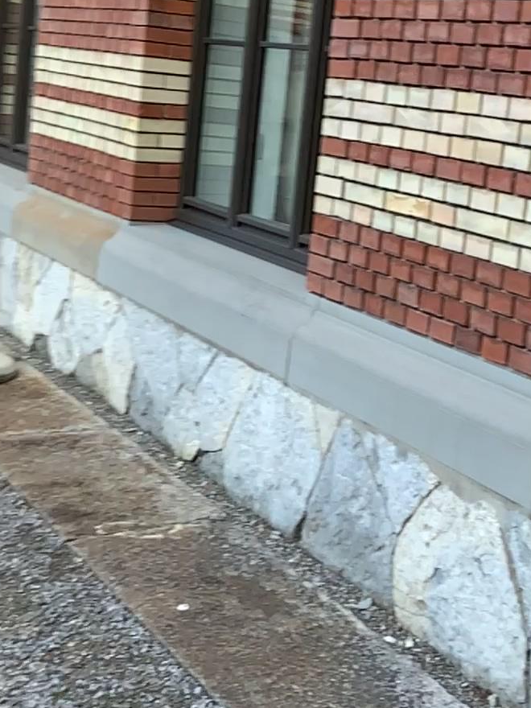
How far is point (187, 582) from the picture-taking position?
13.4 ft

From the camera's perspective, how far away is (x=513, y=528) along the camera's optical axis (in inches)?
136

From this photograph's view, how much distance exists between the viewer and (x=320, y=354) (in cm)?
432

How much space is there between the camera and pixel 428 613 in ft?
12.5

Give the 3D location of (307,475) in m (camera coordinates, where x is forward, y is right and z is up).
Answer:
(4.43, 0.15, -0.40)

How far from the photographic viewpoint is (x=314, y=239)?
14.7ft

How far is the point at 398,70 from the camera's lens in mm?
4035

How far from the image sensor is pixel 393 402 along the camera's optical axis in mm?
3972

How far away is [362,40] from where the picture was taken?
420 cm

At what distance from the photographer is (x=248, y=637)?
3738 millimetres
